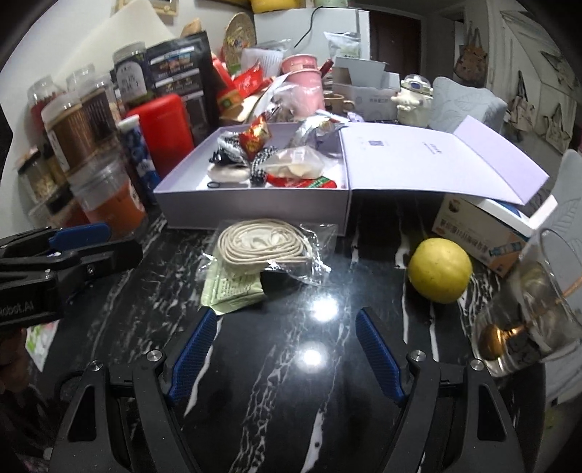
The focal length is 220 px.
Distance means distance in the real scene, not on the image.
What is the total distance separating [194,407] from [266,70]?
64.9cm

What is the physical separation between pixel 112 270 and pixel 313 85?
0.480 m

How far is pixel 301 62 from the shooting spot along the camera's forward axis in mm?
355

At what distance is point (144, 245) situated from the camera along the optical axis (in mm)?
251

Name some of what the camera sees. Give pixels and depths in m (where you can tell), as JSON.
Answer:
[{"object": "yellow lemon", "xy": [439, 270], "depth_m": 0.143}, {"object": "open lilac box", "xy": [251, 209], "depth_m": 0.225}, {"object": "spoon", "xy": [496, 342]}, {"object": "pale green packet", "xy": [232, 288], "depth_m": 0.184}, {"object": "coiled cream cord", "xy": [262, 245]}]

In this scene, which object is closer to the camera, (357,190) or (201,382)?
(201,382)

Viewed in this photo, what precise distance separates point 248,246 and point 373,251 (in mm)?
125

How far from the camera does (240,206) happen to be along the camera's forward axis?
0.224 metres

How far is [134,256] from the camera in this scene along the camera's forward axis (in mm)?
112

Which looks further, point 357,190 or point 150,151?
point 150,151

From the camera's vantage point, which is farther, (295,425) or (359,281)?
(359,281)

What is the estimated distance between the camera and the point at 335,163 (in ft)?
1.115

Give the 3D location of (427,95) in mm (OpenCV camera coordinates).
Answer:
(380, -412, 406)

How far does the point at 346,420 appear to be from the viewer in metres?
0.118

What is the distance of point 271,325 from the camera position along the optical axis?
0.174 metres

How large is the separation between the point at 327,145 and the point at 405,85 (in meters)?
0.380

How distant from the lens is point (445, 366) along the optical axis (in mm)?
63

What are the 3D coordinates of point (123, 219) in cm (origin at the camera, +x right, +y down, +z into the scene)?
(-20.9, -3.7, 23.0)
